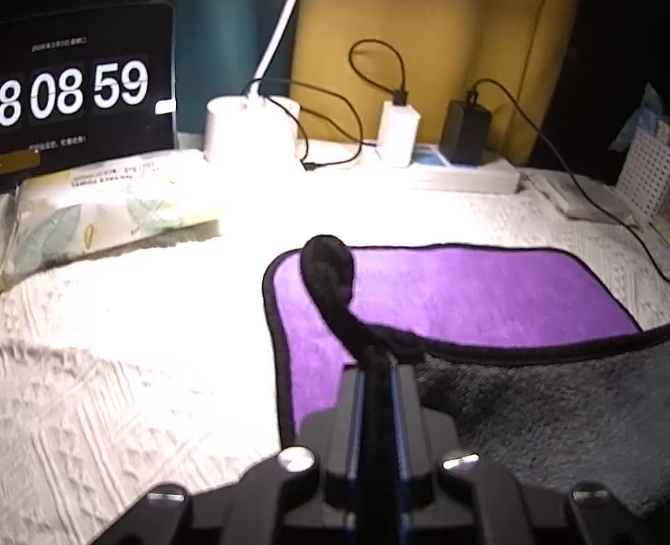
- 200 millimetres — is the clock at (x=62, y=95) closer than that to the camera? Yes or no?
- no
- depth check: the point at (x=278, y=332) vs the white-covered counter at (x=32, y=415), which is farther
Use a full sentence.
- Of the point at (x=278, y=332) and the white-covered counter at (x=32, y=415), the more remote from the camera is the point at (x=278, y=332).
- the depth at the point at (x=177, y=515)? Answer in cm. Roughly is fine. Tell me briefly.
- The point at (x=177, y=515) sits 6 centimetres from the camera.
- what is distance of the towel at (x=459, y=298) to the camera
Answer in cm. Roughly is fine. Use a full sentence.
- The range from the camera to the towel at (x=459, y=298) is 30 centimetres.
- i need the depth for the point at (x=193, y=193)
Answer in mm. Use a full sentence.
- The distance between the lens and the point at (x=193, y=193) is 305 millimetres.
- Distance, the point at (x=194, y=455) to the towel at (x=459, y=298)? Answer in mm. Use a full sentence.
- The distance of the point at (x=194, y=455) from the towel at (x=459, y=298) is about 211 millimetres.
